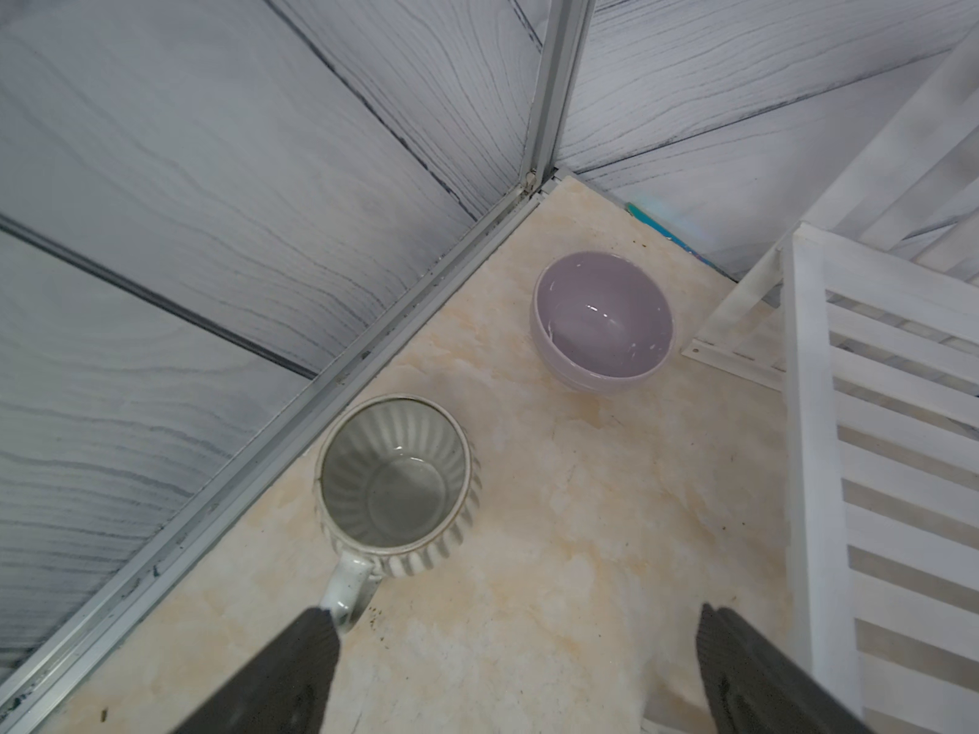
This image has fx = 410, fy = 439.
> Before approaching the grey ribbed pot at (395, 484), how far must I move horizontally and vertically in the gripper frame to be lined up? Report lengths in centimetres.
Left by 7.7 centimetres and down by 10.1 centimetres.
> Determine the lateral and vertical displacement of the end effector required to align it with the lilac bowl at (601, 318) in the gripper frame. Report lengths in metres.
Right by 0.086 metres and down by 0.027 metres.
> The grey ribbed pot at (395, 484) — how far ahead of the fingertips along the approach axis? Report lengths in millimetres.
168 millimetres.
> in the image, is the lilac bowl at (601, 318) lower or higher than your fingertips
Higher.
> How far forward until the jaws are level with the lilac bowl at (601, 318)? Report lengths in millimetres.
290 millimetres.
